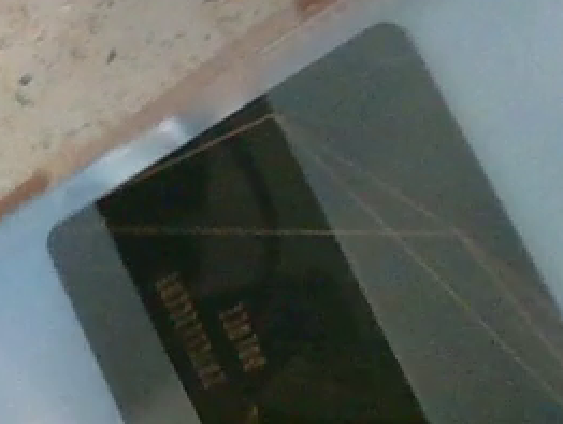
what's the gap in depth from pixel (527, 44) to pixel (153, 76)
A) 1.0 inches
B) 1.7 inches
A
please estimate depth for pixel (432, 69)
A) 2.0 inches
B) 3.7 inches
B
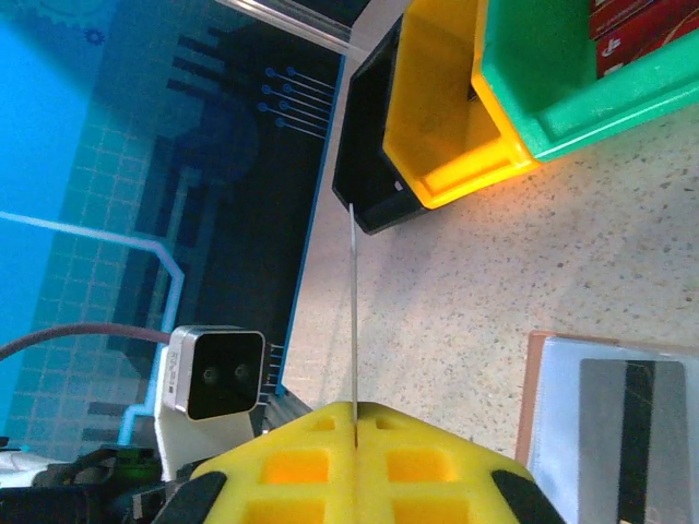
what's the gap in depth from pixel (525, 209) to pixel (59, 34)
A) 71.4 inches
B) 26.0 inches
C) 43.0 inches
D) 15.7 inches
D
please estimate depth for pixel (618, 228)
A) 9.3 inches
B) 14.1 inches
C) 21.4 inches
A
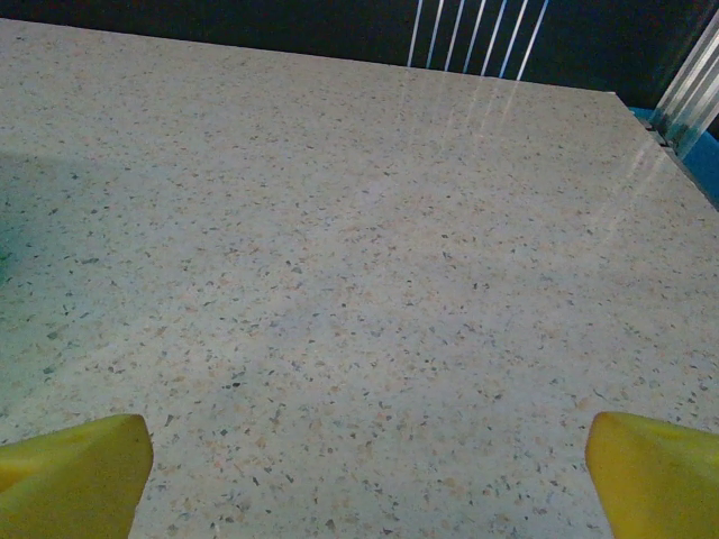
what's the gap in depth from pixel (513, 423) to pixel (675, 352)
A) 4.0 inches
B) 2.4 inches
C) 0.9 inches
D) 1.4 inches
D
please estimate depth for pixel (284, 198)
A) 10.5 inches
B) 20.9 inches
A
